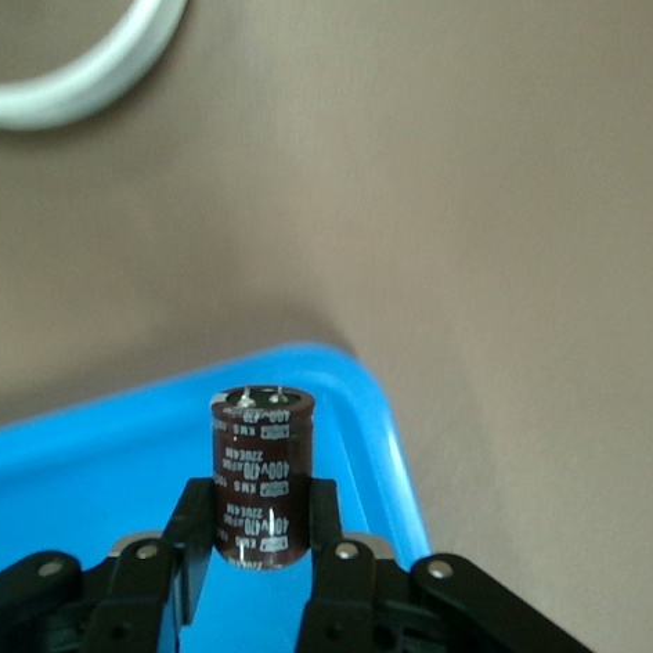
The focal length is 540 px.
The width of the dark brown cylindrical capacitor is 1 inch.
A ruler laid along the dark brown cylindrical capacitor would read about 2 inches.
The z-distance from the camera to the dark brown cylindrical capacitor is 6 inches.
